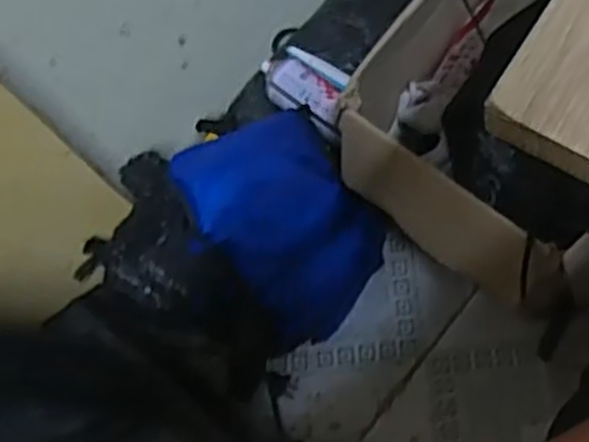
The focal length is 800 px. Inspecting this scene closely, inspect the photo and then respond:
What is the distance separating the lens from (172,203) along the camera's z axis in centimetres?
98.4

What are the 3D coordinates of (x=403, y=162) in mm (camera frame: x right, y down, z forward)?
(112, -59, 797)

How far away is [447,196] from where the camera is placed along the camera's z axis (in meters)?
0.790

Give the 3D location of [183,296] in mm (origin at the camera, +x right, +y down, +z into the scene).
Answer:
(-128, 91, 1028)

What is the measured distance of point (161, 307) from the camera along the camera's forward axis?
1.069 metres

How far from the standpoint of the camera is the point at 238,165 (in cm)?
98.7

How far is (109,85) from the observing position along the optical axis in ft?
3.141

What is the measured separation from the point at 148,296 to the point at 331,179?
0.928 ft

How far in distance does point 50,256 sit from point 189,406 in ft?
0.783

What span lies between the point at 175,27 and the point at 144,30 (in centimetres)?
4.8

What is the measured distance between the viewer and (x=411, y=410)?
1027 millimetres

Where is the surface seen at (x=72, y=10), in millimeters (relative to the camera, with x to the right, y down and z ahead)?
(-218, -216, 855)

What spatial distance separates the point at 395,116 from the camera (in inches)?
36.95

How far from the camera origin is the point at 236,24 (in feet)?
3.469

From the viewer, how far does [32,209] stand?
92.9cm
